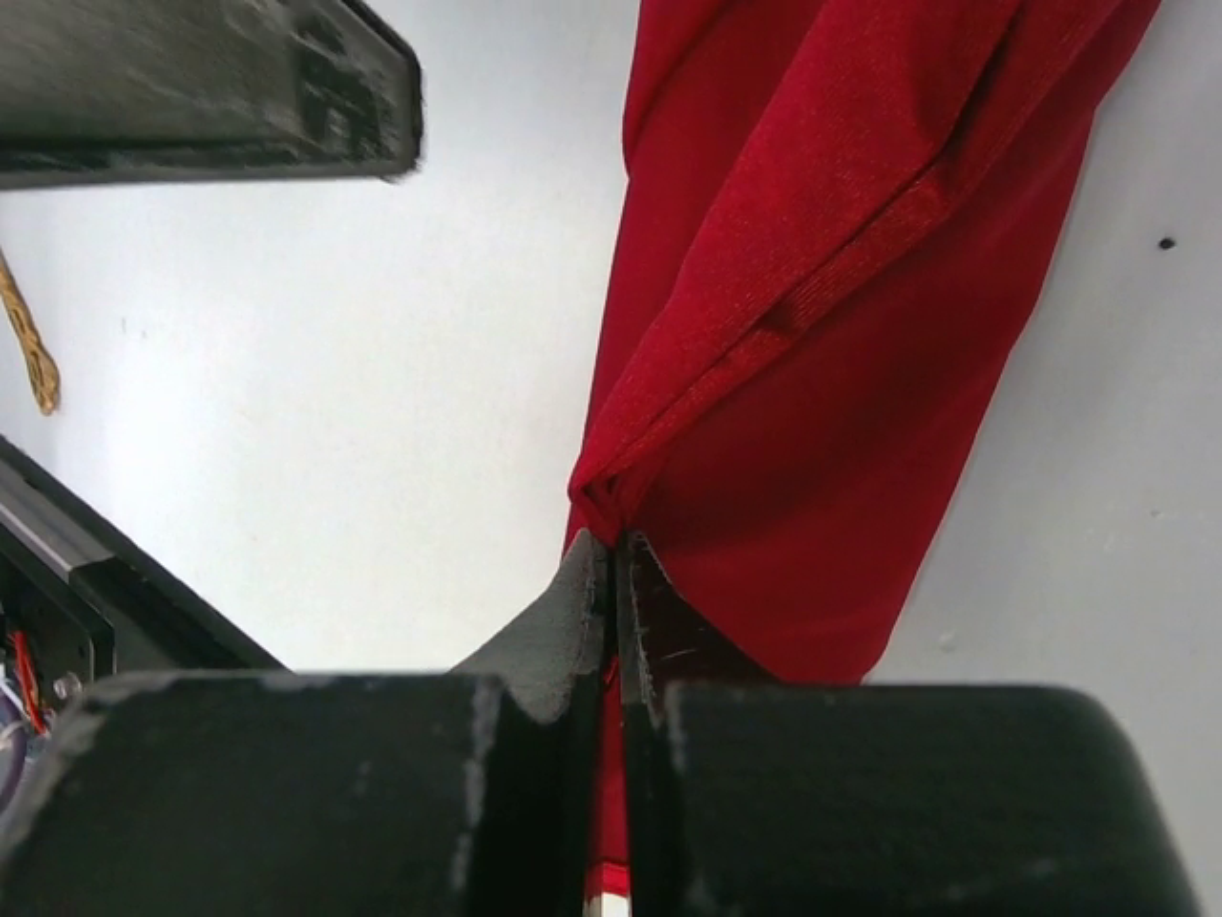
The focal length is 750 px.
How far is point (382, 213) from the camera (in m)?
0.221
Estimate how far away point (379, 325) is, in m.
0.229
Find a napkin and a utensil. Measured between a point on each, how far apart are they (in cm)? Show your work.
Napkin: at (841, 251), depth ≈ 13.6 cm
Utensil: at (33, 354), depth ≈ 34.2 cm
Gap in the image plane ≈ 30.9 cm
Depth gap = 34.2 - 13.6 = 20.6 cm
Distance = √(gap in the image plane² + depth gap²) = √(30.9² + 20.6²) = 37.1 cm
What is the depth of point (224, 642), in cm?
32.5
